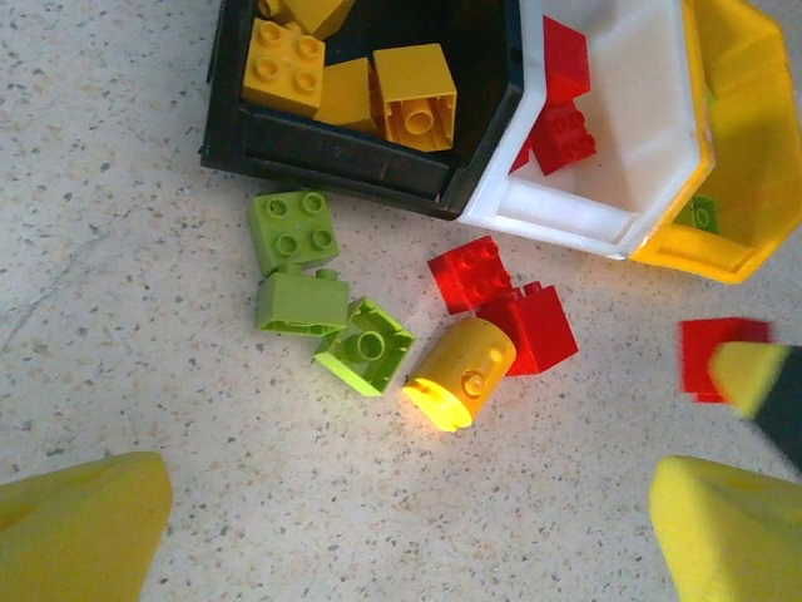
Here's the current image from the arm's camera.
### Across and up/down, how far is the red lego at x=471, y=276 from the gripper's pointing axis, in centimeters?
right by 3.2 centimeters / down by 3.0 centimeters

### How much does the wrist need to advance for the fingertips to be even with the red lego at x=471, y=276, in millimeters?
161 millimeters

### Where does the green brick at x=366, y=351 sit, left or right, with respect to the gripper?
left

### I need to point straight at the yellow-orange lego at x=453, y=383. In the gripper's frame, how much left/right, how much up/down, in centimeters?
right by 2.0 centimeters / down by 6.2 centimeters

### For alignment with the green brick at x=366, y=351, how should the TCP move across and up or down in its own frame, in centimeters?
left by 1.9 centimeters / down by 4.6 centimeters

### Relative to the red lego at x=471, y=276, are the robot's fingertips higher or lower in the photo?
lower

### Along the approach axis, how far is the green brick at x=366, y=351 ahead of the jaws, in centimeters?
11.6 centimeters

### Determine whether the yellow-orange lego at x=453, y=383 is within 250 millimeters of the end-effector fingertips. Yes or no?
yes

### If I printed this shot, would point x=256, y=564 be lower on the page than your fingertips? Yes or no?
yes

